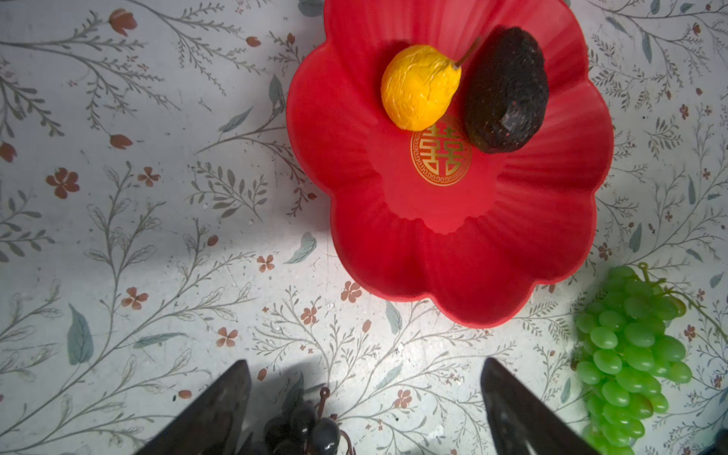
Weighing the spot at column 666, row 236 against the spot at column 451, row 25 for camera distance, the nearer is the spot at column 451, row 25.
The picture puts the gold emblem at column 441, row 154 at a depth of 22.4 cm.
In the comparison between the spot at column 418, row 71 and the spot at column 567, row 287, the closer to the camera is the spot at column 418, row 71.
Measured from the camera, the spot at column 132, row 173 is 16.9 cm away.
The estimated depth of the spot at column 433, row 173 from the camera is 22.3 cm.
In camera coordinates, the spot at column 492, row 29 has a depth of 21.1 cm.
